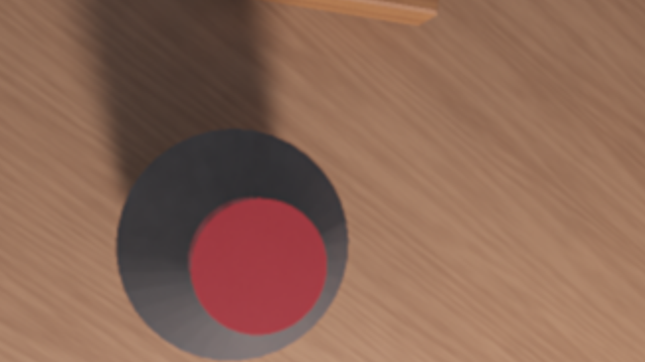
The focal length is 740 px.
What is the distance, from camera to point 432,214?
34.6 cm

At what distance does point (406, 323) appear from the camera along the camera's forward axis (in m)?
0.344

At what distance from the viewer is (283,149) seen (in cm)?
20.9

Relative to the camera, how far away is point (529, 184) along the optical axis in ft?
1.169

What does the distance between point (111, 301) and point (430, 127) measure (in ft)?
0.534

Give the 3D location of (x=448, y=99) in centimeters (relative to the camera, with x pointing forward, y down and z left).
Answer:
(34.7, -3.8, -5.9)

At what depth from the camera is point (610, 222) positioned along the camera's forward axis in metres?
0.366

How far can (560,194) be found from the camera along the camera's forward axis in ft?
1.182

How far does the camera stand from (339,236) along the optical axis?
0.210 m

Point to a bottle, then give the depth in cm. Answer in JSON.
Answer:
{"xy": [236, 250], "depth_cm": 16.1}

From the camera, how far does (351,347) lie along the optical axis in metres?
0.338

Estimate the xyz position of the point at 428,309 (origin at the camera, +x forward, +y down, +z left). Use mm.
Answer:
(346, 60, -50)
